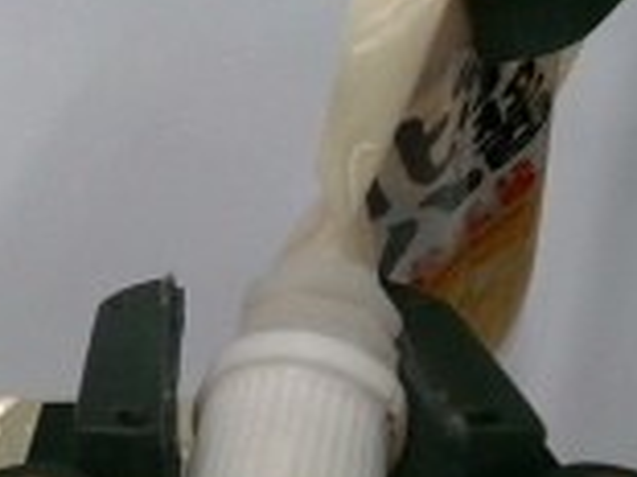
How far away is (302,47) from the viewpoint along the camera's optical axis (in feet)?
1.131

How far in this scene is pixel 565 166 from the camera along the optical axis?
1.044ft

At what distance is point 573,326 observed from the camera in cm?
28.0

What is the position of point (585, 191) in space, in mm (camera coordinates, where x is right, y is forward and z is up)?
(85, 313, 15)

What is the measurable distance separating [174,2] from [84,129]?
0.074m

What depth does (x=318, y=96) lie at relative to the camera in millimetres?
330

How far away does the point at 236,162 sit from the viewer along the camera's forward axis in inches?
12.15

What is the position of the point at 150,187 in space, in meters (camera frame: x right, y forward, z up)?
(-0.058, 0.299, 0.017)

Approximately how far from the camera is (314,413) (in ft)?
0.267

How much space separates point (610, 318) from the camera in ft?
0.930

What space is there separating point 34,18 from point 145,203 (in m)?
0.105

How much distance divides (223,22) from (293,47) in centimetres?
3.0

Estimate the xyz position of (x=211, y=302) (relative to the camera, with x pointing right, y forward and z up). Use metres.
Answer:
(-0.034, 0.274, -0.020)

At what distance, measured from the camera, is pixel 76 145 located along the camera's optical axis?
0.307 m

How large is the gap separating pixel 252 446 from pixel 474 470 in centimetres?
1.9

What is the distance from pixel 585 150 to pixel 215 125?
0.126 meters

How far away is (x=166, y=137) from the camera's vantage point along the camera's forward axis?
0.313 meters

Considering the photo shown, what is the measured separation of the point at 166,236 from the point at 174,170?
0.092 feet
